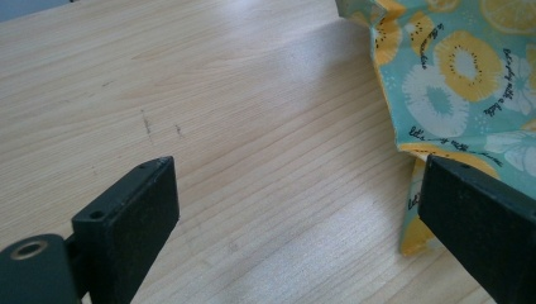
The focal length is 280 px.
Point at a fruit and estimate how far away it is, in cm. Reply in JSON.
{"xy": [468, 60], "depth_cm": 16.1}
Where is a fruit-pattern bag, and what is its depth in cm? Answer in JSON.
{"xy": [453, 52], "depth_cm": 16.0}
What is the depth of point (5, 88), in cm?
25.9
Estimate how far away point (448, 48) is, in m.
0.16
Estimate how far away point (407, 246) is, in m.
0.14
